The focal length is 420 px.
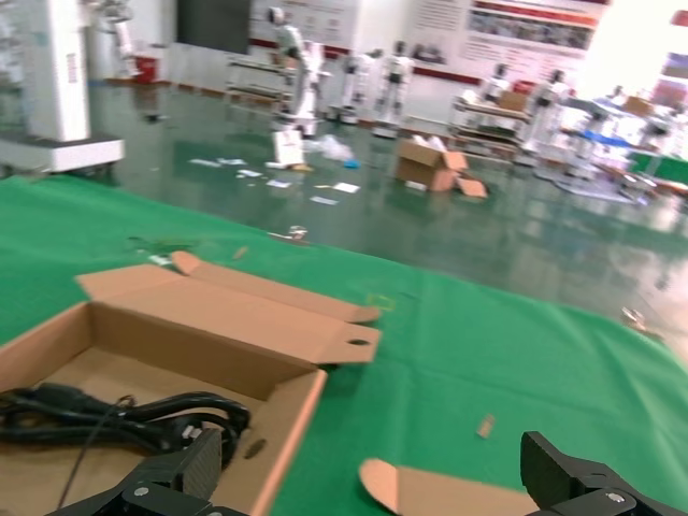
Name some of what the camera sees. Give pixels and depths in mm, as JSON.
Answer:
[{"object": "holed box", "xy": [291, 414], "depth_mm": 320}]

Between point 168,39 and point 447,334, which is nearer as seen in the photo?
point 447,334

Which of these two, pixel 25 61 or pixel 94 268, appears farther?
pixel 25 61

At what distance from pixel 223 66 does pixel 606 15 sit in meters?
4.96

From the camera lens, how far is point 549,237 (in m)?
3.57

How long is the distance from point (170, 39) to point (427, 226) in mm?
5071

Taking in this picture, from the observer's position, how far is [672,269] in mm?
3382

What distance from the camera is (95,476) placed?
30.0cm

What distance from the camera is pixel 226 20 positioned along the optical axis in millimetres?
5822

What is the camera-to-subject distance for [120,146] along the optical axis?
2.98 meters

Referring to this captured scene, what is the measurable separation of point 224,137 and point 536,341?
464.4 cm

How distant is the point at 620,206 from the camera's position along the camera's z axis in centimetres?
465.3

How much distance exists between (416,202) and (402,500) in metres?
3.55

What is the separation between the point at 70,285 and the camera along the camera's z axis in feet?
1.68

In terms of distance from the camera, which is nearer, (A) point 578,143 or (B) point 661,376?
(B) point 661,376

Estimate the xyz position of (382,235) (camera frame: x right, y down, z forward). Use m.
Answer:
(0.254, -0.176, 2.988)

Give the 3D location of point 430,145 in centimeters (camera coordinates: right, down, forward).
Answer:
(80.6, -110.3, 402.8)

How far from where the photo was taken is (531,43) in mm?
5132
